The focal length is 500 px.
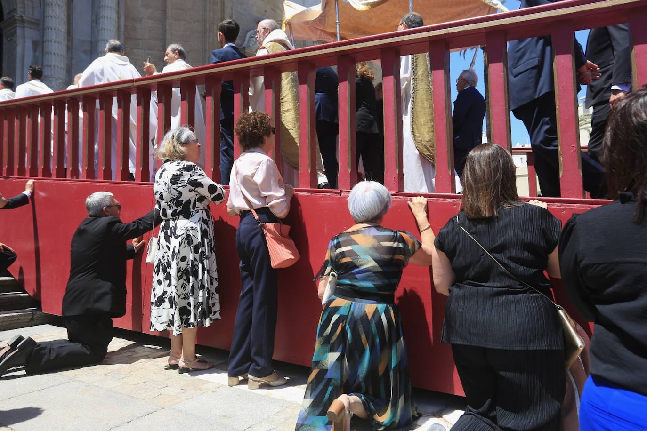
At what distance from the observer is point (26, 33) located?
10.9 metres

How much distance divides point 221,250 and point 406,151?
1.72m

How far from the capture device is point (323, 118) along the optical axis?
4562 millimetres

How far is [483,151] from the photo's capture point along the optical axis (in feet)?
7.55

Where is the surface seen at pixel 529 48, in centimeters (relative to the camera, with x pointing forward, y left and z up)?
(305, -125, 102)

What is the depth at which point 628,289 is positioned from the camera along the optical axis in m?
1.35

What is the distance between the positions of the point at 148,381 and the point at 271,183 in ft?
5.68

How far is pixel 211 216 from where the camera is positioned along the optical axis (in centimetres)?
402

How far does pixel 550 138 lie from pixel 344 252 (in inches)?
55.7

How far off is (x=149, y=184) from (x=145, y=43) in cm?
1006

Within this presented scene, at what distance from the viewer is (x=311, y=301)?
3.62 meters

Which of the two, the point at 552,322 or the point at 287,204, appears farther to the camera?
the point at 287,204

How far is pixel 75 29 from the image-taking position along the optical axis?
37.9 feet

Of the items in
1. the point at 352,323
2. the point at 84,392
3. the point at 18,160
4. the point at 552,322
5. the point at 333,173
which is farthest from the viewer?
the point at 18,160

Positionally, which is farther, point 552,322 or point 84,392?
point 84,392

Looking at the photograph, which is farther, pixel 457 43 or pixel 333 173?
pixel 333 173

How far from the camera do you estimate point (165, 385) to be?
3.60 m

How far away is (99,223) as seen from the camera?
432 cm

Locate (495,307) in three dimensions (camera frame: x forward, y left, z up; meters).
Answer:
(2.18, -0.75, -0.40)

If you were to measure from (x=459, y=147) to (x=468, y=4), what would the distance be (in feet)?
11.6

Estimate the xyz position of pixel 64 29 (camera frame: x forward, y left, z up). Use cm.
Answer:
(1100, 568, 408)

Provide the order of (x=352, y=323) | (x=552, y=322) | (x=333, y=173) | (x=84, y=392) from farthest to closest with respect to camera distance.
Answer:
(x=333, y=173)
(x=84, y=392)
(x=352, y=323)
(x=552, y=322)

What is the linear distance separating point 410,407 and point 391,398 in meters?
0.15
